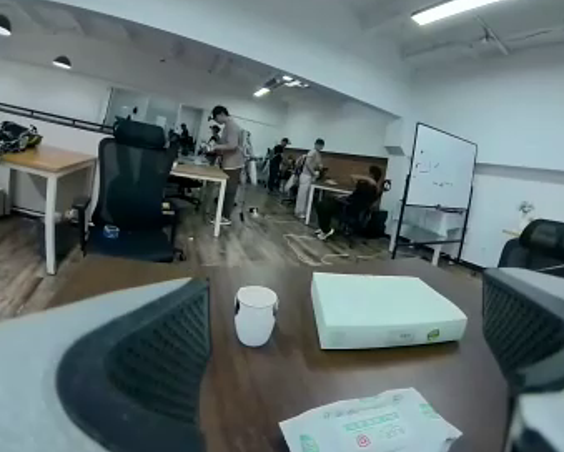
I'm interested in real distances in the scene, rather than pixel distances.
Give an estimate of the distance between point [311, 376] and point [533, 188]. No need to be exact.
3.3 m.
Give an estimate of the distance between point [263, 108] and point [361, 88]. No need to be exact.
2.4 m.
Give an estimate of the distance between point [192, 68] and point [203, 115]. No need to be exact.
1.0 m.
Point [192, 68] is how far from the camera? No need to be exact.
4.3 m.
